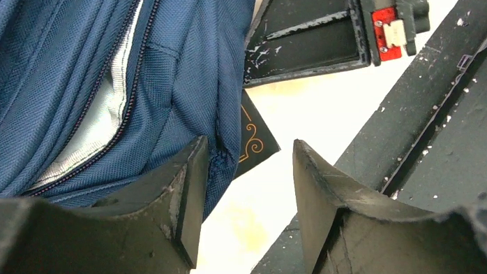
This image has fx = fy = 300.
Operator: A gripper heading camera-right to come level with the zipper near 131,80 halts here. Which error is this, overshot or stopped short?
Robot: overshot
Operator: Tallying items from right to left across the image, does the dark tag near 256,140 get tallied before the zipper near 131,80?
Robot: yes
